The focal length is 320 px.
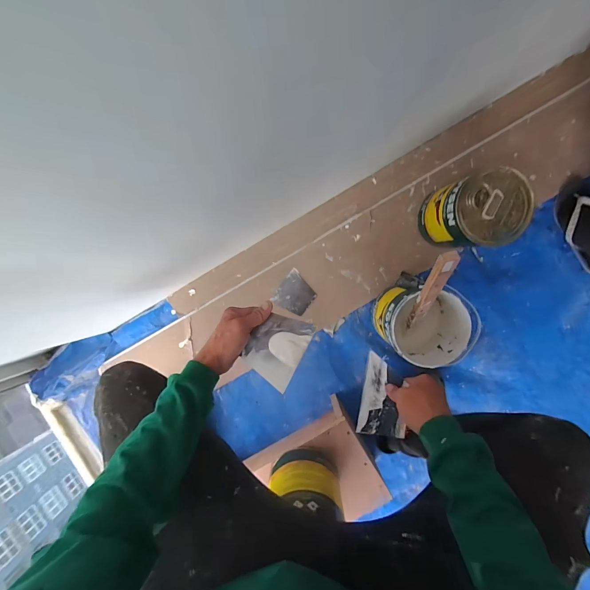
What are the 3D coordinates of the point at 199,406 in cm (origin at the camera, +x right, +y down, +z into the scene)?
(-12.5, 14.6, 41.3)

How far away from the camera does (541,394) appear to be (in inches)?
34.60

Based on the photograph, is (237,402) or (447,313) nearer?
(447,313)

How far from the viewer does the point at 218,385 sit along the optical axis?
2.939ft

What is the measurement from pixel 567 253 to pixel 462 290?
30.3cm

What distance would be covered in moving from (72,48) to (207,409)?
72.8 centimetres

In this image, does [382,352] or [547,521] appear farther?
[382,352]

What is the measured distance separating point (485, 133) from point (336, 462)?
0.916 m

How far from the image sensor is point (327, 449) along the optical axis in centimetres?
73.8

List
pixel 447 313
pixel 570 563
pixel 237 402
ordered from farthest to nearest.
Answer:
pixel 237 402 > pixel 447 313 > pixel 570 563

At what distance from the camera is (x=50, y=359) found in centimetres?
87.0

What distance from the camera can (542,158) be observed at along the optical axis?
85.1cm

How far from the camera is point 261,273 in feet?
2.843

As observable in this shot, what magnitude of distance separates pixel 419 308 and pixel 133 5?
907 mm

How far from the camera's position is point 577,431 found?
17.82 inches

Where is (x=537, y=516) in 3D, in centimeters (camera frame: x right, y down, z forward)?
(29.7, 27.0, 38.5)

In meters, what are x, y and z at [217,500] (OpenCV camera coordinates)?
(-0.103, 0.273, 0.419)

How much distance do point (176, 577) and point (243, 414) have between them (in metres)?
0.519

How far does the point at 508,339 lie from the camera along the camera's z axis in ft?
2.851

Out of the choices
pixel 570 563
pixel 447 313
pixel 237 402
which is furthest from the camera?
pixel 237 402

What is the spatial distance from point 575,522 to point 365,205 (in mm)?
714

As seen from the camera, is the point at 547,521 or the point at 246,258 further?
the point at 246,258

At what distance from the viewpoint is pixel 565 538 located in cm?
37.0
